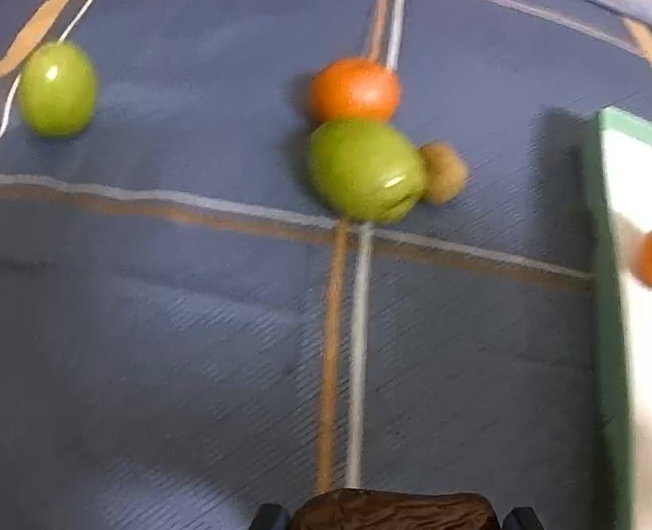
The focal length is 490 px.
Pixel column 229, row 5 sits deeper in the scene than pixel column 517, row 331, by 9.1 centimeters.
In this image, the depth of pixel column 572, row 510 is roughly 14.0 centimeters.
From the camera, pixel column 208, row 50 is more distant than pixel column 147, row 447 by 9.7 centimeters.
The camera is separated from pixel column 337, row 139 by 17.6 centimeters.
